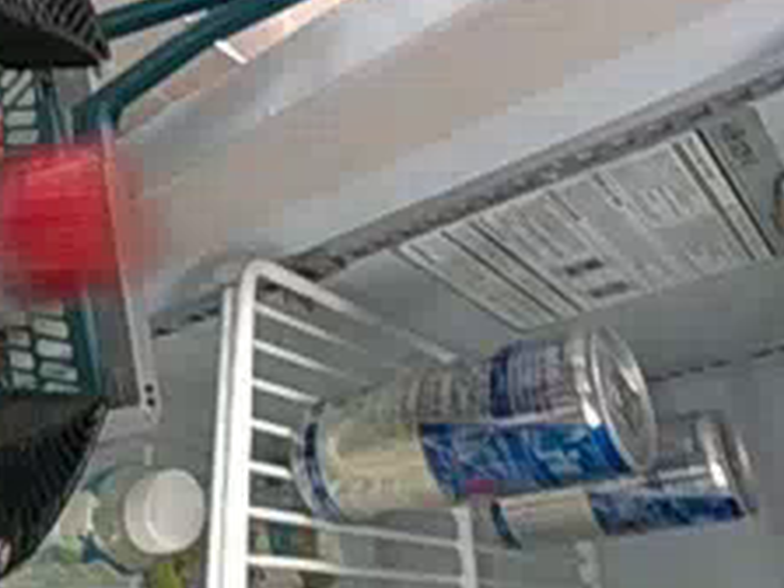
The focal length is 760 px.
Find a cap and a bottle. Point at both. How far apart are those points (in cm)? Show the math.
Cap: at (166, 498), depth ~ 37.9 cm
Bottle: at (127, 523), depth ~ 37.0 cm
Difference in the image plane ~ 1.9 cm
Depth difference = 37.9 - 37.0 = 0.9 cm
Total distance = sqrt(difference in the image plane**2 + depth difference**2) = sqrt(1.9**2 + 0.9**2) = 2.1 cm
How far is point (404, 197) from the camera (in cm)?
32.0
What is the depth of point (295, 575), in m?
0.473
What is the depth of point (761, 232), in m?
0.354
